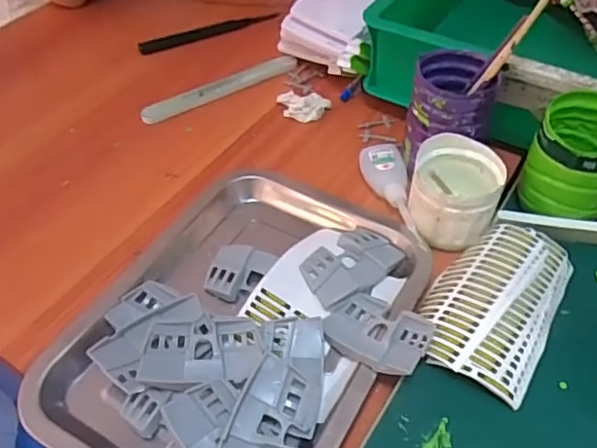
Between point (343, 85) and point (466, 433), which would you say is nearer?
point (466, 433)

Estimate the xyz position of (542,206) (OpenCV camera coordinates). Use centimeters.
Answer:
(18.0, -1.3, 41.6)

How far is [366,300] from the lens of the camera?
0.39 metres

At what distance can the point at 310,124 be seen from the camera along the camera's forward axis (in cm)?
53.3

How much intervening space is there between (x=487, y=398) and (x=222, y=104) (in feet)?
1.17

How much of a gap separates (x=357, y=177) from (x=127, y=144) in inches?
8.23

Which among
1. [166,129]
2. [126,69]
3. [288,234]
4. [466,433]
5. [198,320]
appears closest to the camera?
[466,433]

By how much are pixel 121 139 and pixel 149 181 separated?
0.07 meters

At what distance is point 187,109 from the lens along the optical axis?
0.54 metres

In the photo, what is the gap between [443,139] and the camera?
421 mm

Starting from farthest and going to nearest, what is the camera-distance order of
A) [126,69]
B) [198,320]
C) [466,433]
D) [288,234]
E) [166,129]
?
[126,69] → [166,129] → [288,234] → [198,320] → [466,433]

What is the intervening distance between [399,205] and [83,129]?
305 millimetres

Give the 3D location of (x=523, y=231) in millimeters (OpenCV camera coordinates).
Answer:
(157, 5, 394)

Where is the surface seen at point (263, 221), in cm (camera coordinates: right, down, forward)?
(-2.8, -0.2, 45.7)

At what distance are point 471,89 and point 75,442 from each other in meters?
0.36

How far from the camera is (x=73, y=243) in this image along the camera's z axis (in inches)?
16.77

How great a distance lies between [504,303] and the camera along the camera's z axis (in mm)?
354

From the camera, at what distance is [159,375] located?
13.36 inches

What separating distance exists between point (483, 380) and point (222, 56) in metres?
0.44

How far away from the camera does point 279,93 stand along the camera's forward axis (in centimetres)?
56.0

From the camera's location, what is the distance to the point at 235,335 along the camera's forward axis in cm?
36.5

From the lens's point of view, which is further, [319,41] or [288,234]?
[319,41]

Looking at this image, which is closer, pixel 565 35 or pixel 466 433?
pixel 466 433
